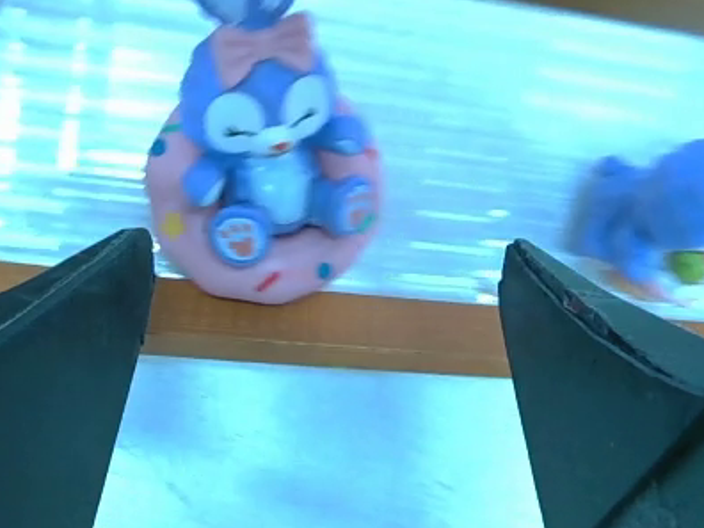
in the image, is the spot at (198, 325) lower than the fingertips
yes

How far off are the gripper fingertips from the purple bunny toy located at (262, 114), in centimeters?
3.2 cm

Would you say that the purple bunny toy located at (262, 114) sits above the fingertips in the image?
yes

